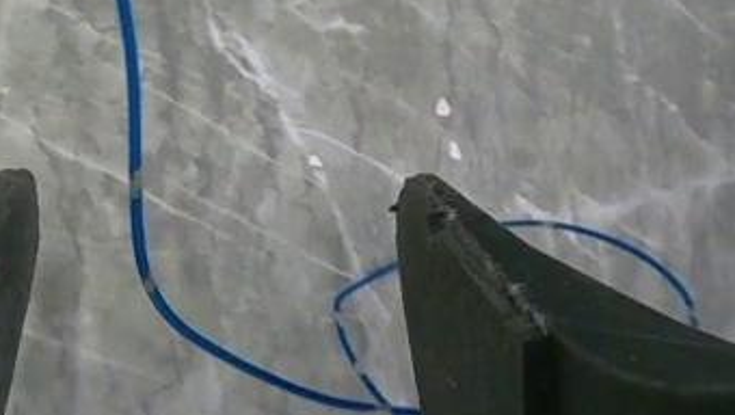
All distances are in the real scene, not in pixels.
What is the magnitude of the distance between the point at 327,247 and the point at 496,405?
0.388 ft

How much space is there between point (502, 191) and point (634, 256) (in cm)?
4.7

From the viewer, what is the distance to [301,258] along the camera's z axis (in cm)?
21.1

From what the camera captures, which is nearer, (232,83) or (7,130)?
(7,130)

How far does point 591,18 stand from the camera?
244 millimetres

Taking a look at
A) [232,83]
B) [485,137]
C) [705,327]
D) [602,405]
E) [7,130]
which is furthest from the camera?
[705,327]

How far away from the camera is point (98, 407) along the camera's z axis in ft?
0.63

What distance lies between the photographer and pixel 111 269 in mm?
189

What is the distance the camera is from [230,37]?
19.5cm

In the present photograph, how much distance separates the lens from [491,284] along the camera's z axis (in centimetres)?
10.0

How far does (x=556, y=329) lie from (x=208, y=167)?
0.12 metres

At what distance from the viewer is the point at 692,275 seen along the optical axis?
27.2cm

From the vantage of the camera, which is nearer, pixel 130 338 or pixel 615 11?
pixel 130 338

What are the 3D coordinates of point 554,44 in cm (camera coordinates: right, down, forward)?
(4.6, -4.1, 23.9)

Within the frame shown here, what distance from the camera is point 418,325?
0.14 metres

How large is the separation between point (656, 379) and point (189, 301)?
0.468 ft

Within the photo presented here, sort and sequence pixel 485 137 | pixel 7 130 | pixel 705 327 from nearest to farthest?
pixel 7 130
pixel 485 137
pixel 705 327

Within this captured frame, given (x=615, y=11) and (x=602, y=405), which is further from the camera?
(x=615, y=11)

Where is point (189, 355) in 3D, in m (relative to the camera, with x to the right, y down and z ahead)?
(-0.038, 0.031, 0.200)

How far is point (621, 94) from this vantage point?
25.2cm

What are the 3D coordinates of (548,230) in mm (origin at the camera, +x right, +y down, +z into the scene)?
(44, 5, 245)

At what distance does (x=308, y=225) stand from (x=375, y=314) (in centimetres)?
2.8

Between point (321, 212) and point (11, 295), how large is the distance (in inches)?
3.50
